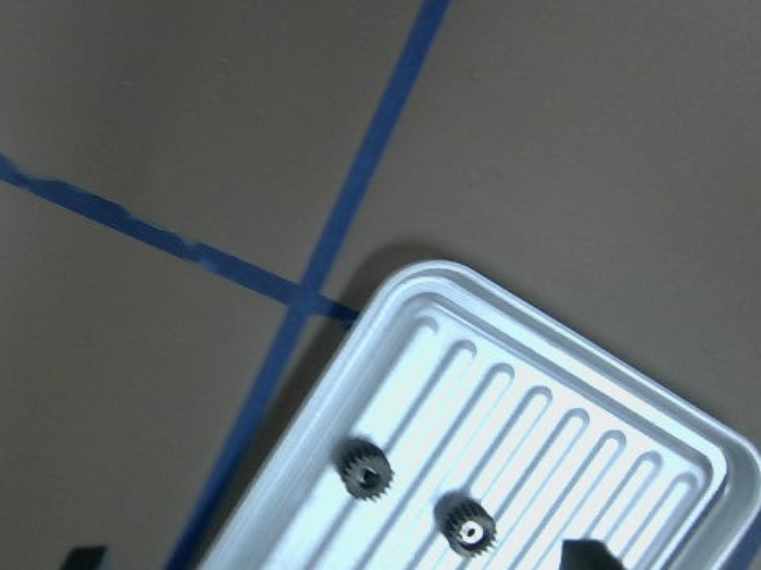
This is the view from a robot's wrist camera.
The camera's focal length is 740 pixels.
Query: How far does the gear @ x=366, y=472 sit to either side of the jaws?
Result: 2.6cm to the right
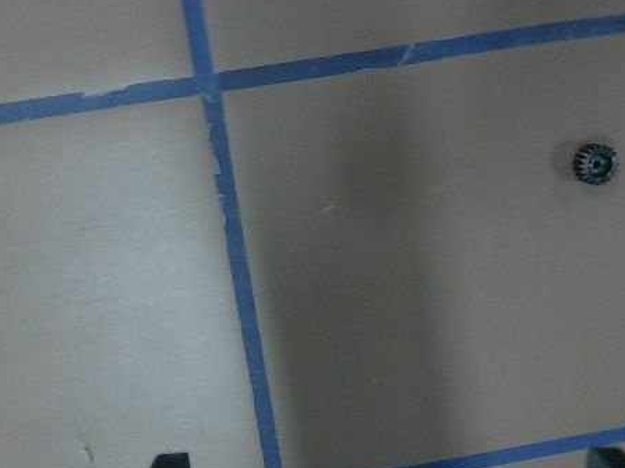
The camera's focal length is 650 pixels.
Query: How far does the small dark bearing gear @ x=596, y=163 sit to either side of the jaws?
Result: 12.8cm to the right
